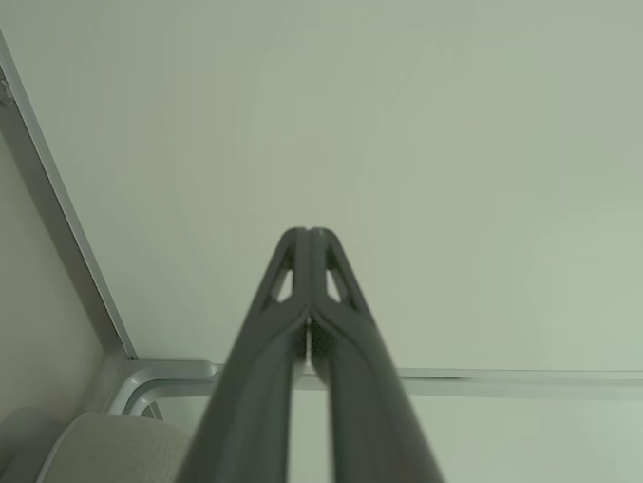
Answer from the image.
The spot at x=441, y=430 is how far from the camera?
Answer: 99 cm.
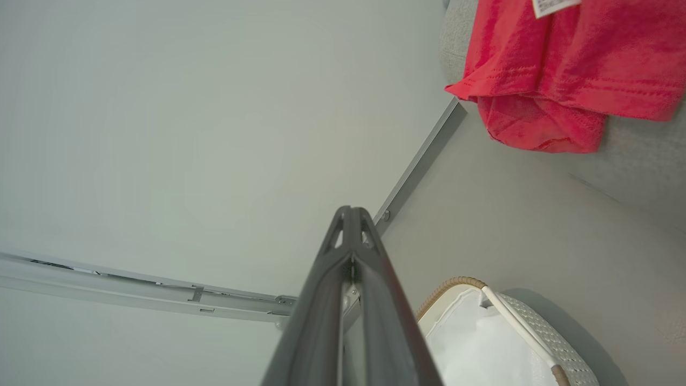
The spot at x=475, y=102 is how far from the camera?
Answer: 29 cm.
